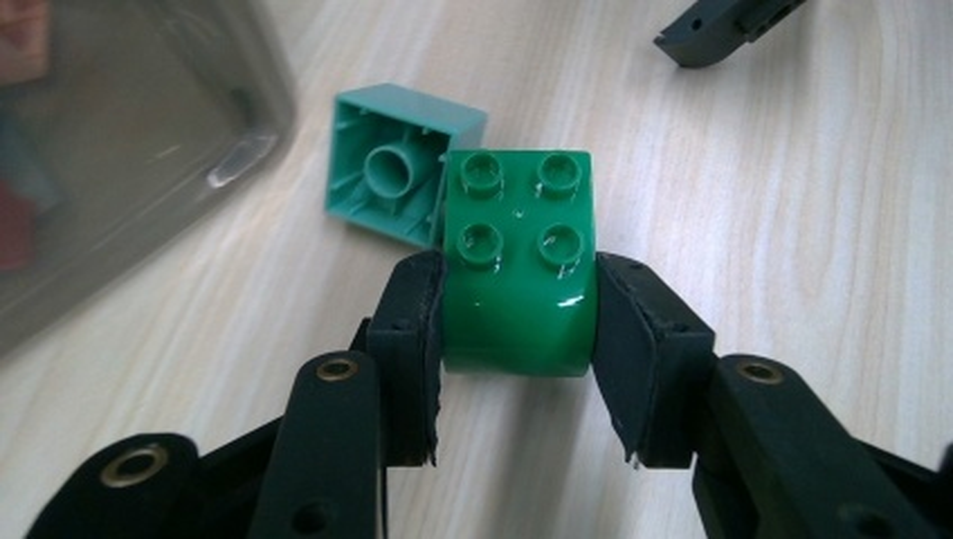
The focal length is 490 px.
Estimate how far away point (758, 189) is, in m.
0.14
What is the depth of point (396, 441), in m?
0.08
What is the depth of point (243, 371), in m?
0.13
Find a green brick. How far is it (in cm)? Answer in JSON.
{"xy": [520, 299], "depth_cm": 9.0}
